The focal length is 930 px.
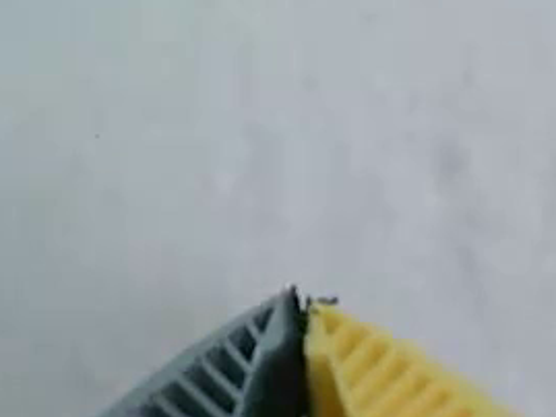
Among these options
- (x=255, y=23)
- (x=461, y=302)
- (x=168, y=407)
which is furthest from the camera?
(x=255, y=23)

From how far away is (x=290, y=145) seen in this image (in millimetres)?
221

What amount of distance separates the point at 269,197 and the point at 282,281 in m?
0.022

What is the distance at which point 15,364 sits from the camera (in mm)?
215

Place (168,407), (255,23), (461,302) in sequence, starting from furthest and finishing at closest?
(255,23), (461,302), (168,407)

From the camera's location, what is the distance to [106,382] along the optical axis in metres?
0.206

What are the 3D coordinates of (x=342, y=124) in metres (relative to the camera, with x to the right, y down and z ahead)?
(0.015, -0.020, 0.220)

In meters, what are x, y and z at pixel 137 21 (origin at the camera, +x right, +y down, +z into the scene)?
(-0.038, -0.051, 0.254)

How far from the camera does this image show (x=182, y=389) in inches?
4.42

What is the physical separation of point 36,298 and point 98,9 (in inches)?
3.36

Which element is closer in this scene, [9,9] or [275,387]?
[275,387]

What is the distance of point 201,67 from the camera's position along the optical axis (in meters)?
0.241

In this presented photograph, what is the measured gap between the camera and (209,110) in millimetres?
233

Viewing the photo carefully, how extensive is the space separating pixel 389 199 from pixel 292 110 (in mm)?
36

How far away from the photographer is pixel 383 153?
8.37 inches

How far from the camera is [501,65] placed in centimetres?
21.4

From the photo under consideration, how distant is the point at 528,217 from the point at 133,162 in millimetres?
97

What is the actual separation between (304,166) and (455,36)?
49mm

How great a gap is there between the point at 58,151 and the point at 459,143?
10.1 centimetres

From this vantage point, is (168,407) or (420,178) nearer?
(168,407)

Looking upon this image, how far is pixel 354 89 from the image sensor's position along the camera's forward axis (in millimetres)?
223

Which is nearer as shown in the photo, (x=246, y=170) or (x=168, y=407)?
(x=168, y=407)

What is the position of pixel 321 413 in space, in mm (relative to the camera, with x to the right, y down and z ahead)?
(6, 27, 123)
